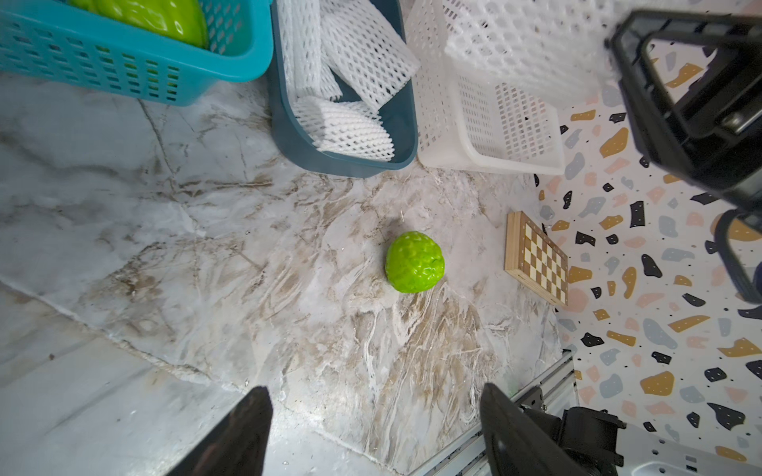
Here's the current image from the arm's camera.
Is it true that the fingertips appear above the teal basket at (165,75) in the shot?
No
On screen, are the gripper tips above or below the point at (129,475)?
Above
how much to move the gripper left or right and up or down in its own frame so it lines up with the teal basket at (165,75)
Left 5.4 in and up 4.1 in
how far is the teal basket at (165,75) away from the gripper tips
Approx. 8.8 in
